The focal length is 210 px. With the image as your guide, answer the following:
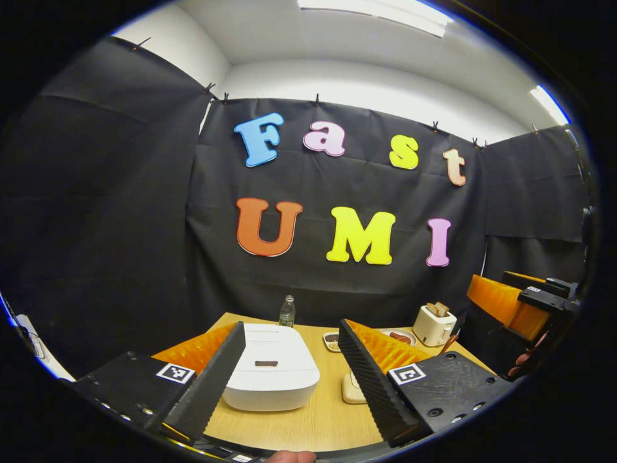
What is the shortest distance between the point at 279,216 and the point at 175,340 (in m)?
0.938

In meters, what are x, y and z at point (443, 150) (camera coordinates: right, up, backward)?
(0.778, 0.526, -0.908)

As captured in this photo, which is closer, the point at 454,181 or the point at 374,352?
the point at 374,352

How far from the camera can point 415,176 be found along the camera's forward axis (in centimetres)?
95.3

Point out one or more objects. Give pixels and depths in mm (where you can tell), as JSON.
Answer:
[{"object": "brown spoon handle", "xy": [448, 343], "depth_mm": 421}, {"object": "small dark button", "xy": [265, 363], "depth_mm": 337}, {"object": "water bottle", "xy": [287, 312]}, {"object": "wooden table", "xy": [313, 418]}]

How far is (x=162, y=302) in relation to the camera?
2.394 ft

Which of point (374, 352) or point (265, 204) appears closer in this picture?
point (374, 352)

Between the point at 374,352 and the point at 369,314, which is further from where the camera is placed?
the point at 369,314

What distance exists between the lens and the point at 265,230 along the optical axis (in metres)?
0.952

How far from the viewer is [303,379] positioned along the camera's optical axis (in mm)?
298

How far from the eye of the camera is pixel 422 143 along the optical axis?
948mm

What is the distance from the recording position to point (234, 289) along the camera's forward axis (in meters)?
0.922

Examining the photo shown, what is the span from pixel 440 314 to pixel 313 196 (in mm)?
850

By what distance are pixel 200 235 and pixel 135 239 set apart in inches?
13.40

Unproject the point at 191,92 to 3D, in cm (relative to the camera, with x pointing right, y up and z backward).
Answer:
(-60.1, 83.3, -70.4)

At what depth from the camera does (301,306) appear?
0.934m

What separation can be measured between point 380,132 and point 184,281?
54.15 inches

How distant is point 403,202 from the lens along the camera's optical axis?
96.2cm
